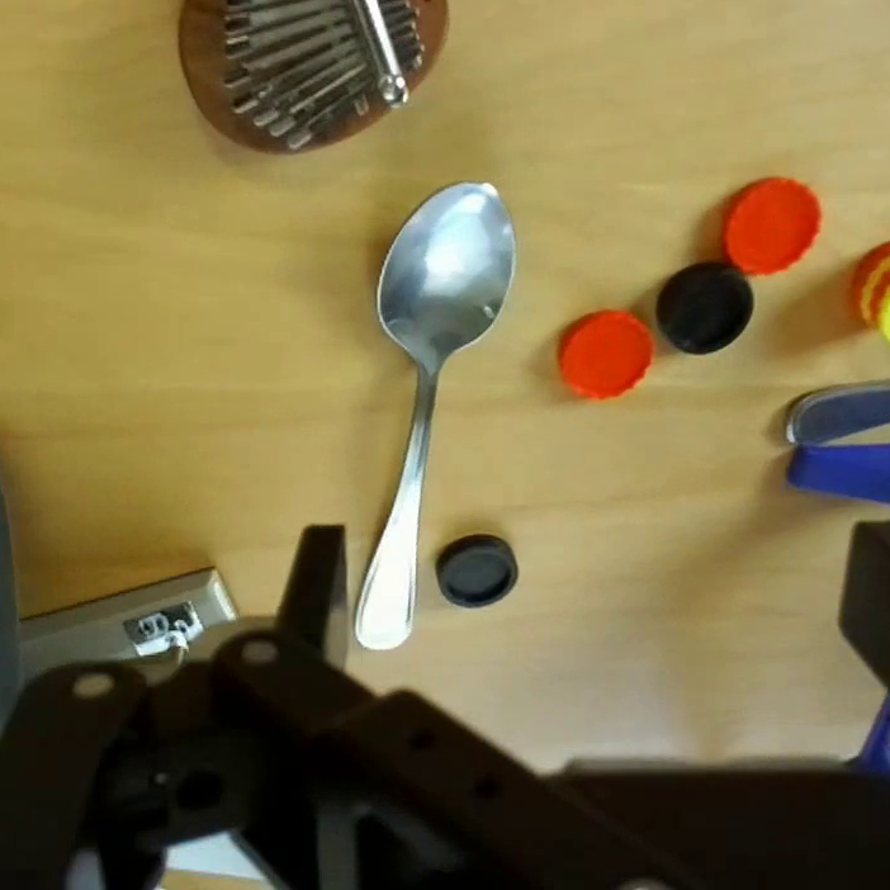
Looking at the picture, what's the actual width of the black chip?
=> 3.2 cm
